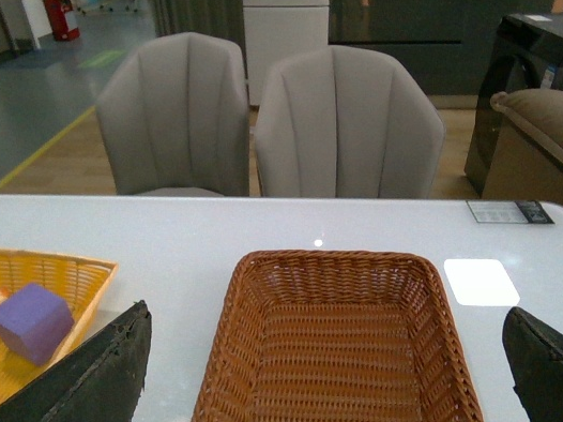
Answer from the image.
Find the distance between the spot at pixel (x=36, y=326) and the camera.
0.469 m
Find the distance between the spot at pixel (x=105, y=400) and the camera.
0.079 m
Find the distance between the spot at pixel (x=339, y=336) and the camera.
0.511 m
Find the distance between the spot at pixel (x=229, y=125) and the camera.
1.184 m
Find the distance between the spot at pixel (x=140, y=268) and the camera.
0.636 m
Find the distance between the spot at pixel (x=287, y=87) and the camera.
1.033 m
